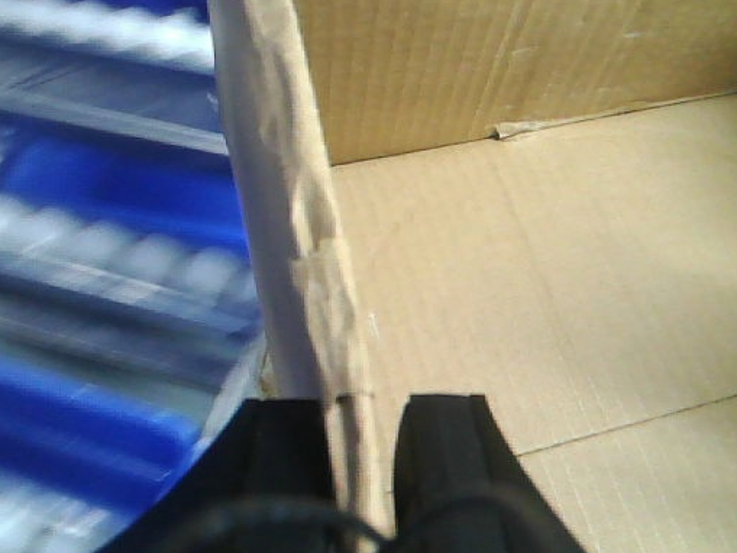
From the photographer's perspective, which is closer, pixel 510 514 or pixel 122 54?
pixel 510 514

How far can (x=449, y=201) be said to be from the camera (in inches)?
13.46

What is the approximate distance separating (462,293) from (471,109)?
0.284 feet

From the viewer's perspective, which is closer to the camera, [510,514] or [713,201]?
[510,514]

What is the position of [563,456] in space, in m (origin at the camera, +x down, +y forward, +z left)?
(0.070, 0.285, -0.075)

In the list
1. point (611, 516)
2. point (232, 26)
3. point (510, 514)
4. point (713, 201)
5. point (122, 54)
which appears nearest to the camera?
point (510, 514)

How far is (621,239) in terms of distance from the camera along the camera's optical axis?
33.9cm

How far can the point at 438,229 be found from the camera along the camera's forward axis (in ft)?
1.098

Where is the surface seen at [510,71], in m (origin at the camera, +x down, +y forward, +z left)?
(-0.090, 0.314, -0.062)

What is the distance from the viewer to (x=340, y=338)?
9.2 cm

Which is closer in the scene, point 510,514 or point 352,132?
point 510,514

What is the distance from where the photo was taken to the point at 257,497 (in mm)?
80

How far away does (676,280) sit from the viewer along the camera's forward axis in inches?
13.13

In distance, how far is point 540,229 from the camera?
1.111 ft

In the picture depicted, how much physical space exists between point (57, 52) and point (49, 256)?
0.513ft

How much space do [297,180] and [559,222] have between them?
26.0 centimetres

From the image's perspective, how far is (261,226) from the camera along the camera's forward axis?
10.7 centimetres

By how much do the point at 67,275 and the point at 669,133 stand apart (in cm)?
33.3

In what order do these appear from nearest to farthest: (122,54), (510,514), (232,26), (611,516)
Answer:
(510,514), (232,26), (611,516), (122,54)

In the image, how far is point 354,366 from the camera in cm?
9.0

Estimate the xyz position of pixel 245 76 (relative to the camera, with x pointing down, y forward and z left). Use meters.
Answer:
(-0.031, 0.109, 0.019)

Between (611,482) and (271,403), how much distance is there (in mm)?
225

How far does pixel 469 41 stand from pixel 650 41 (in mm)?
90
